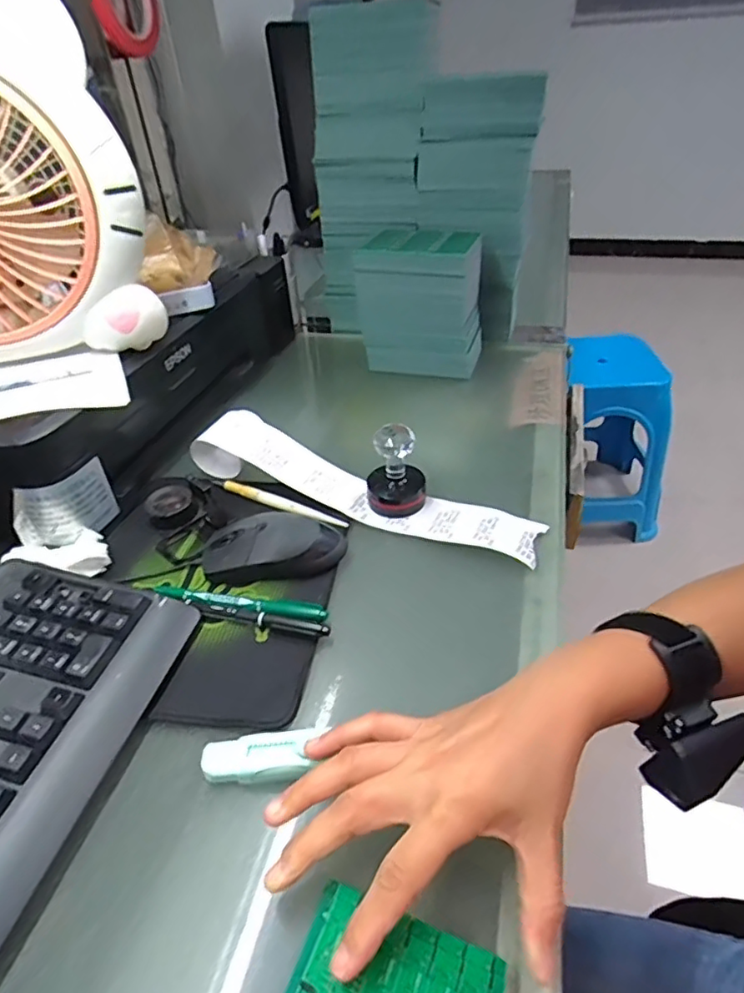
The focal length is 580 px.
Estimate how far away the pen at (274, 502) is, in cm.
53.6
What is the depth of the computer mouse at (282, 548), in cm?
46.6
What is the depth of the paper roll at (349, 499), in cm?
52.7
